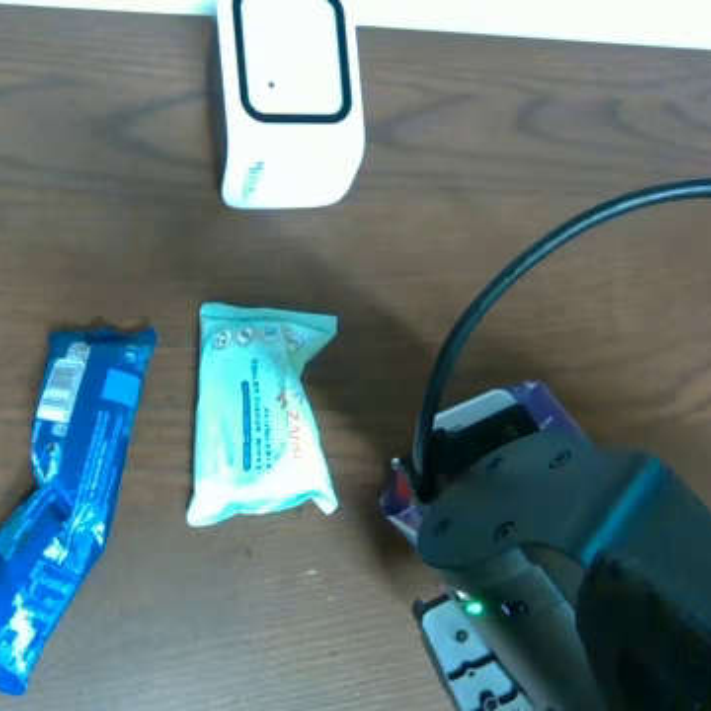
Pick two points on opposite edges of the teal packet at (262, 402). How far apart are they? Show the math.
Actual span ≈ 11.8 cm
Endpoints: (262, 309), (262, 512)
Span in pixels = 512 - 309 = 203 px
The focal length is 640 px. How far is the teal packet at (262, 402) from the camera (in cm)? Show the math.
Depth = focal length * actual span / span in pixels = 640 * 11.8 / 203 = 37.2 cm
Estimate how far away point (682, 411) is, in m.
0.47
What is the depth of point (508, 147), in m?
0.51
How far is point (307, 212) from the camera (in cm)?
44.5
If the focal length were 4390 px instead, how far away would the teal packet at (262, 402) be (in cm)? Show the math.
Depth = focal length * actual span / span in pixels = 4390 * 11.8 / 203 = 255.2 cm
